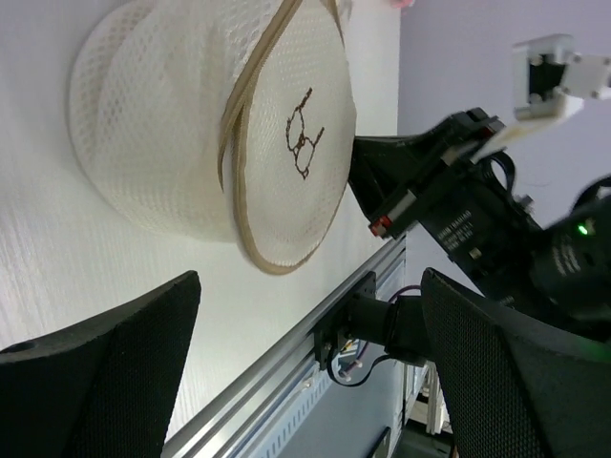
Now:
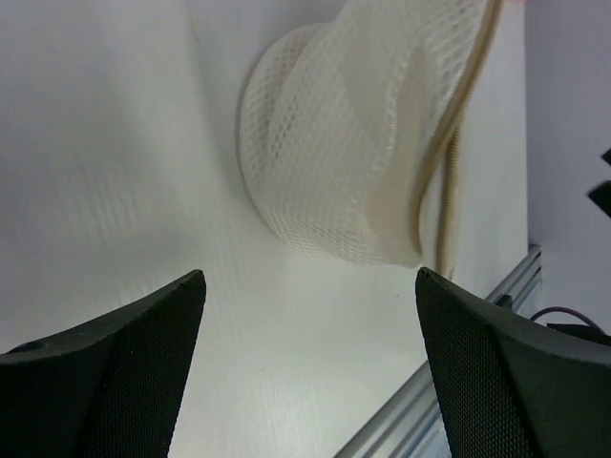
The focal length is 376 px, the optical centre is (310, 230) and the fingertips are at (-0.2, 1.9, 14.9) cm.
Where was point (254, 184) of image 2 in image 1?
[86, 159]
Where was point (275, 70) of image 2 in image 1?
[110, 40]
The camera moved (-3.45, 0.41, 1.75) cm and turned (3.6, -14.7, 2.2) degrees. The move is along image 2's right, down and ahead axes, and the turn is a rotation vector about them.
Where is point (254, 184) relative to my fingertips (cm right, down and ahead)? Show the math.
Match in image 1: (86, 159)
Lens distortion: small
With the camera's turn undone = (86, 159) rotated by (-3.6, 14.7, -2.2) degrees = (201, 195)
Shift in x = 201 - 254 = -53 px
Pixels from centre = 201 - 310 = -109 px
Depth = (focal length * move right - pixels from centre * move ahead) / shift = (376 * (-3.45) - (-109) * 1.75) / (-53) = (-1297.2 - (-190.75)) / (-53) = -1106.45 / (-53) = 20.9 cm
Right of the camera = (x - centre x) * depth / focal length = (254 - 310) * 20.9 / 376 = -3.1 cm
Down from the camera = (y - centre y) * depth / focal length = (184 - 230) * 20.9 / 376 = -2.6 cm
From the fingertips = (right, down, depth) - fingertips = (-3.1, -2.6, 20.9) - (-0.2, 1.9, 14.9) = (-2.9, -4.5, 6.0) cm
Would closing now pinch that exact spot? no
